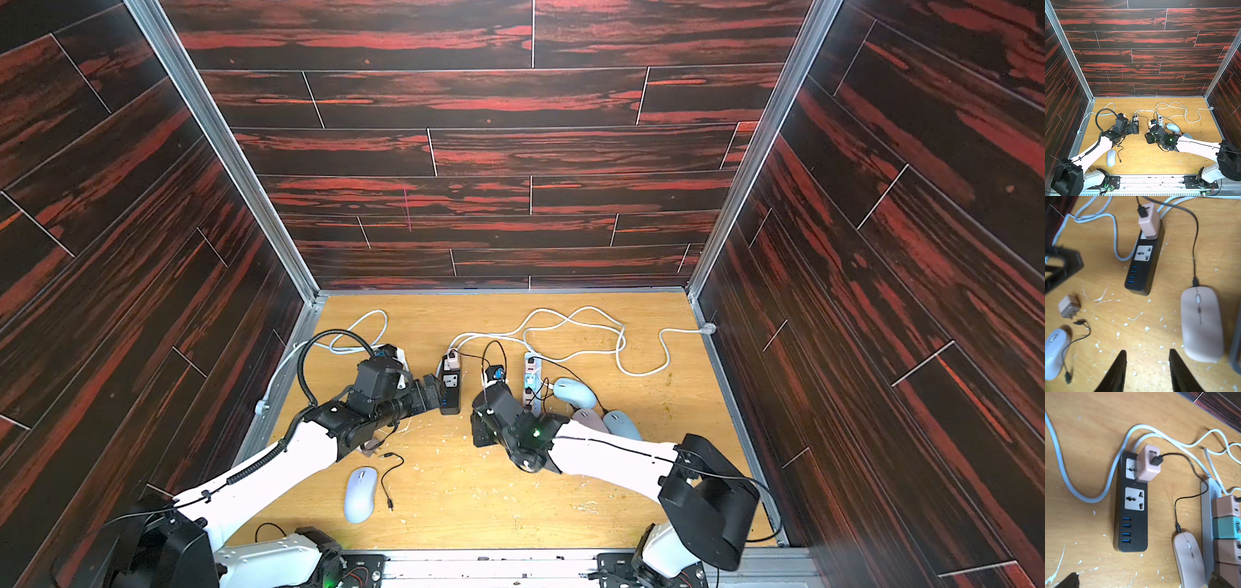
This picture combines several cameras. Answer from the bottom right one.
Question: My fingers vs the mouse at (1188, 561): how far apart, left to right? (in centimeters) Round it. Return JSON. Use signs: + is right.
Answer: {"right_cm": 9}

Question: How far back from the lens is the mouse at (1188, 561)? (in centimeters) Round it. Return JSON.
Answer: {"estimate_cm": 25}

